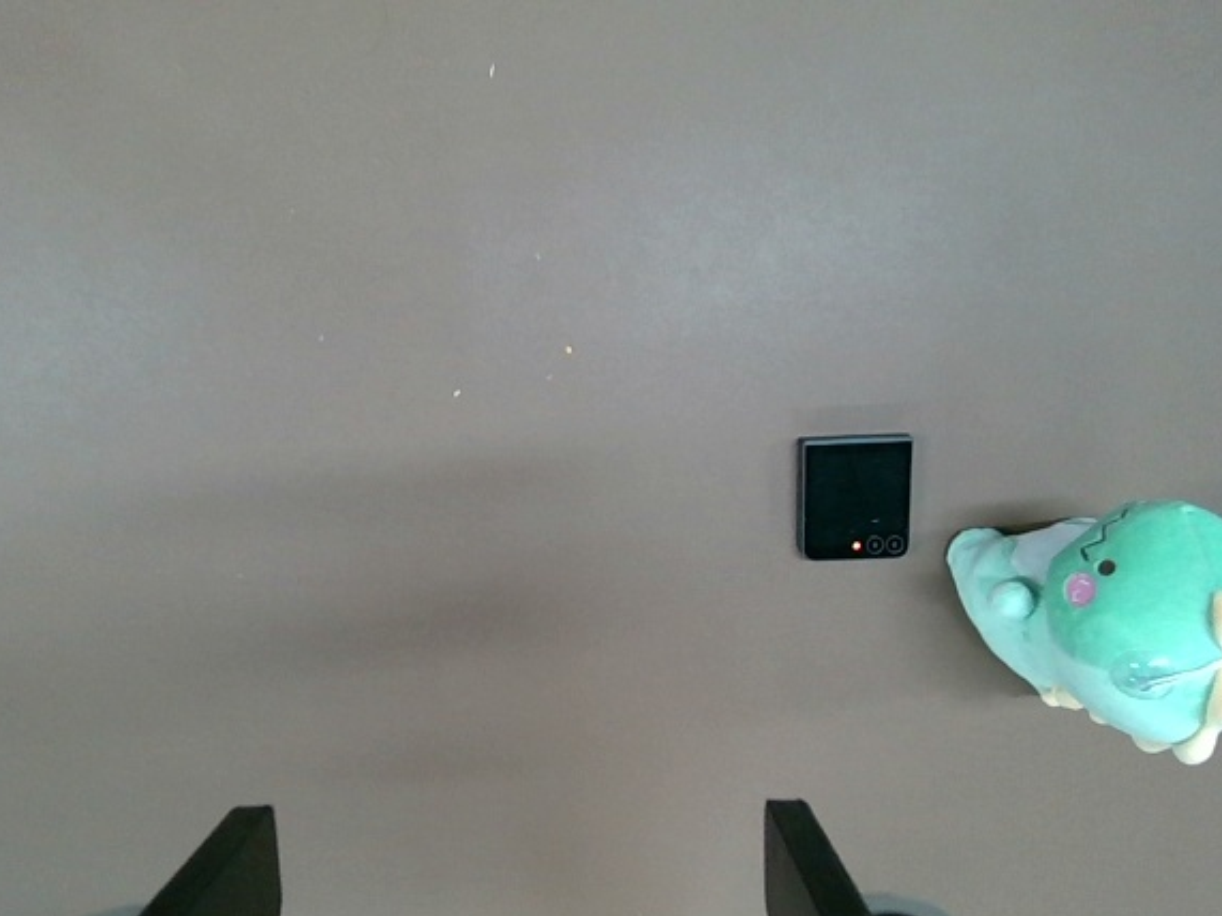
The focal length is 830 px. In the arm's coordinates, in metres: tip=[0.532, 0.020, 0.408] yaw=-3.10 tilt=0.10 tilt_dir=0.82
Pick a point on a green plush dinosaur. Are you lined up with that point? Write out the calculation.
Green plush dinosaur: pixel (1128, 621)
Spot straight below the gripper: (598, 490)
Error right in the image ≈ 0.268 m
Error up in the image ≈ -0.042 m
Image right, in the arm's axes = (cos(yaw), sin(yaw)) = (cos(-3.10), sin(-3.10)) = (-0.999, -0.042)
Image up, in the arm's axes = (-sin(yaw), cos(yaw)) = (0.042, -0.999)
Move = error right * image right + error up * image up = 0.268 * (-0.999, -0.042) + (-0.042) * (0.042, -0.999) = (-0.269, 0.031) m
Goal = tip + move = (0.532, 0.020) + (-0.269, 0.031) = (0.263, 0.051) m
Length of the move = sqrt((-0.269)^2 + 0.031^2) = 0.271 m
Lined up (within 0.02 m)? 0.271 >= 0.02, so no
